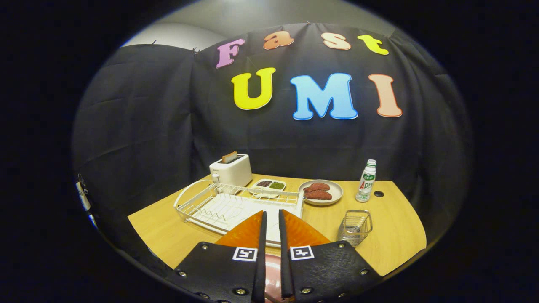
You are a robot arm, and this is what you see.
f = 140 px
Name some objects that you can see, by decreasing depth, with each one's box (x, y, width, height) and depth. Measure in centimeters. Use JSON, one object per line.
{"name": "colourful wall letter", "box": [231, 67, 45, 43], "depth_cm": 79.0}
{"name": "white toaster", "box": [209, 154, 43, 33], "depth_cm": 63.1}
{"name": "brown meat piece", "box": [304, 182, 26, 10], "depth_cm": 60.8}
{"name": "colourful wall letter", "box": [290, 73, 68, 47], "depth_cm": 58.5}
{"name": "round white plate", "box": [299, 180, 44, 25], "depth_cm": 56.7}
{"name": "brown meat piece", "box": [304, 190, 28, 10], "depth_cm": 53.5}
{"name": "white dish rack", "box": [173, 179, 130, 68], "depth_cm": 48.2}
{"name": "white plastic bottle", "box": [355, 159, 21, 43], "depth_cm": 42.4}
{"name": "metal wire basket", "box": [338, 210, 35, 37], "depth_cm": 30.6}

